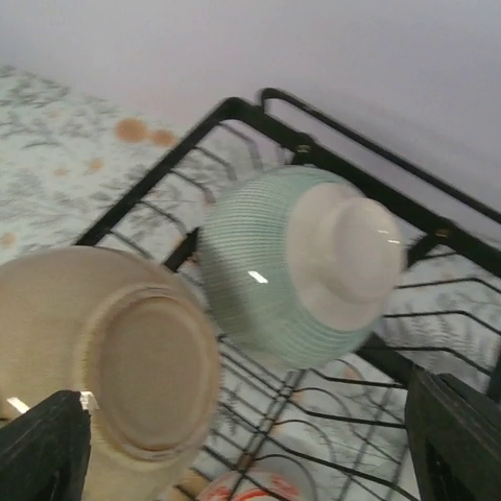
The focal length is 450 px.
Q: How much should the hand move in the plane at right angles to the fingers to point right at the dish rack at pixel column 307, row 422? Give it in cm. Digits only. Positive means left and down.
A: -6, 26
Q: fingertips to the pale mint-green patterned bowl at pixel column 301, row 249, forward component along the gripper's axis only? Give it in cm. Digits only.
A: 11
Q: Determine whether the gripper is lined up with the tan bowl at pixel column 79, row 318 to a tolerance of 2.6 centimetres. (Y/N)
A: N
